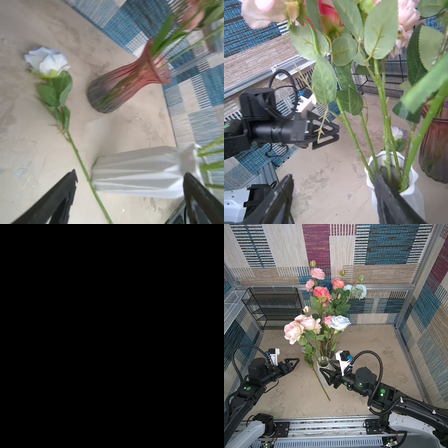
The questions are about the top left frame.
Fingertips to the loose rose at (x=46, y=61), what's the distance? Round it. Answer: 26 cm
